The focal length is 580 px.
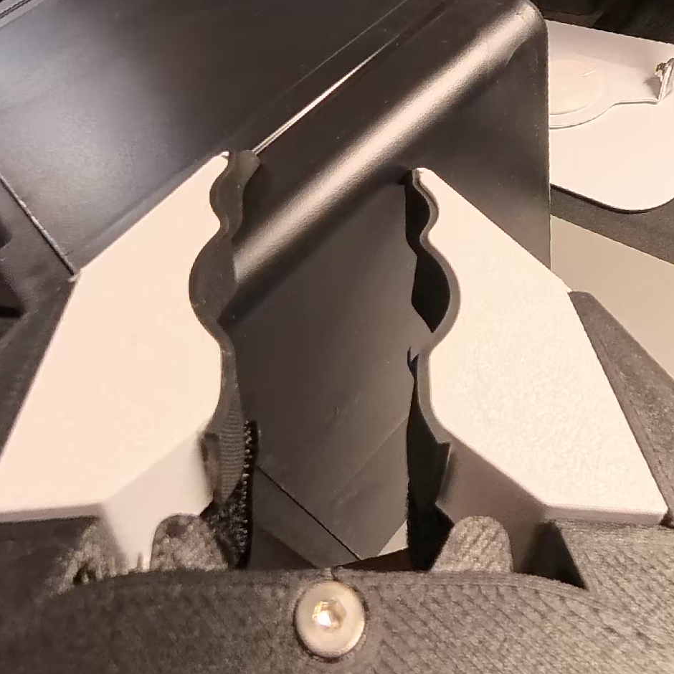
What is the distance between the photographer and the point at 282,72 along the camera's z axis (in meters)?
0.165

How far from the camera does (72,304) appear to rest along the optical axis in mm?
89

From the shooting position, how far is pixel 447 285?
9.8 cm

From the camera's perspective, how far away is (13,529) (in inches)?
2.58

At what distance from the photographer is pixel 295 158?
0.142m

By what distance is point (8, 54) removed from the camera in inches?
8.94

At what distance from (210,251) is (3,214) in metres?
0.103

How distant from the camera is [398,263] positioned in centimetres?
16.7

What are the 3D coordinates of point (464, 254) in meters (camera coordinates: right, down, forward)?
(0.023, -0.015, 0.102)

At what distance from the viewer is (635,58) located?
41.3cm

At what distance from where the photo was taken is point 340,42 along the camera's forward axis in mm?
166

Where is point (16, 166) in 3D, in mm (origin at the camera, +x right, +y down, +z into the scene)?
(-103, -55, 177)

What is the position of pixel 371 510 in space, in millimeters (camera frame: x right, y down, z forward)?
(14, 67, 253)

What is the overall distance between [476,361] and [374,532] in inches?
8.08
